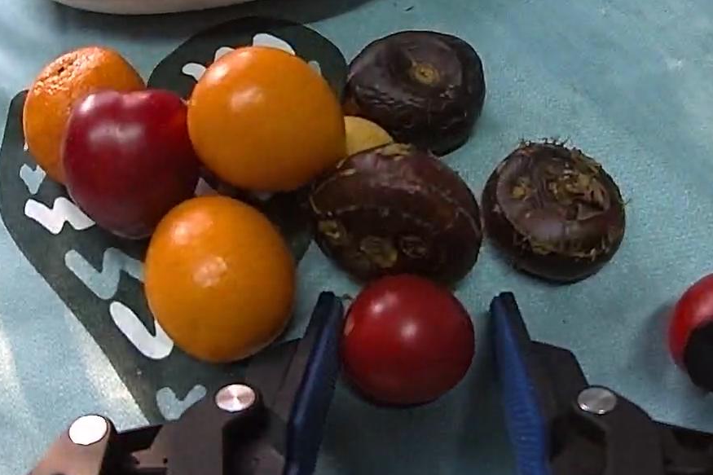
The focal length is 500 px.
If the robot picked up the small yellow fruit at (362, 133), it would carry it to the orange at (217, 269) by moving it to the left in the frame.
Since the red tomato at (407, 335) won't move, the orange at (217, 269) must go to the right in the image to meet it.
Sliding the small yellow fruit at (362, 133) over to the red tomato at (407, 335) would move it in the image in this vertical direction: down.
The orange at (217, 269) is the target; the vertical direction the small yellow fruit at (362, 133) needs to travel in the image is down.
